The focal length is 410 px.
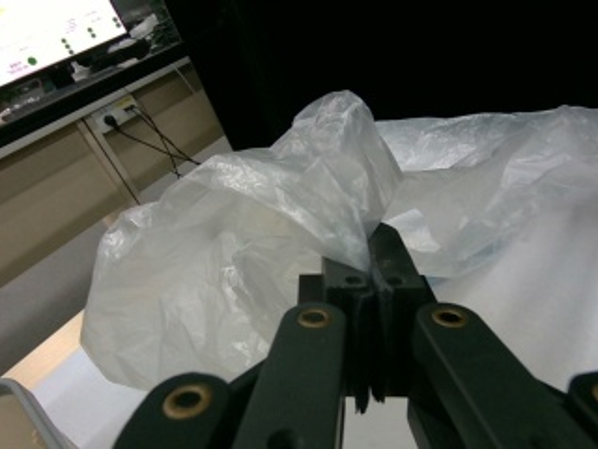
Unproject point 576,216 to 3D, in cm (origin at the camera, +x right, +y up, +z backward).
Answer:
(23.7, 0.7, -33.1)

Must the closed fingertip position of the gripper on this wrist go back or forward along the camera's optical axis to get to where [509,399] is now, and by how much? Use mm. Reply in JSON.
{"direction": "back", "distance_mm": 61}

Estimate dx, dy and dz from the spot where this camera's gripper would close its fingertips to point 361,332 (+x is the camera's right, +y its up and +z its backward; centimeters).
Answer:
(-0.3, -1.5, 3.0)

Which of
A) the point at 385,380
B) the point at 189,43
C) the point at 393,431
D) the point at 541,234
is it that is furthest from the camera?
the point at 189,43

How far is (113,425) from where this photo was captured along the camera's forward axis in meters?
0.322

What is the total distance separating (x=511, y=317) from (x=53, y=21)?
1.828 meters

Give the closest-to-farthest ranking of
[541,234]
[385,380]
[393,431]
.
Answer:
[385,380] → [393,431] → [541,234]

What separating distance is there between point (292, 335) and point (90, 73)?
78.51 inches

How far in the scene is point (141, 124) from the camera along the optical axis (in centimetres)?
160.9

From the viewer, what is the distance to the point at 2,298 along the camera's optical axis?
2073 millimetres

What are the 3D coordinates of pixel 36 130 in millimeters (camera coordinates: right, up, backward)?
(-638, 230, -1023)

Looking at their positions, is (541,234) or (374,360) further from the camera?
(541,234)

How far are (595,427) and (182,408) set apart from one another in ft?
0.182

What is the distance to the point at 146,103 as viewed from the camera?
1616mm

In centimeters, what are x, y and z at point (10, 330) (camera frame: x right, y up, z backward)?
(-123.8, -45.5, -180.8)

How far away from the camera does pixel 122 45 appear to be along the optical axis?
1.758 meters

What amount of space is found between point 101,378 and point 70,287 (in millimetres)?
1827

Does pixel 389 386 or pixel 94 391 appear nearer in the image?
pixel 389 386

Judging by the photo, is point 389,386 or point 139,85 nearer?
point 389,386

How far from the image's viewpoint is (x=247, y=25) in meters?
1.275

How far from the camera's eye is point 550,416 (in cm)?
4.9

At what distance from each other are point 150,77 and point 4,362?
1237mm

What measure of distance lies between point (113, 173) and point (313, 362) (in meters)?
1.717

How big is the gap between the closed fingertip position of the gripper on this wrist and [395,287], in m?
0.034

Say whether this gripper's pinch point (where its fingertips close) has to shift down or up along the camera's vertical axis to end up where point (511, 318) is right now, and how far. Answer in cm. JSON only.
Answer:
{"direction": "down", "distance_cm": 5.9}

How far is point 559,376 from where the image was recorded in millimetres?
233

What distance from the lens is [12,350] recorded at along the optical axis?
1.675 meters
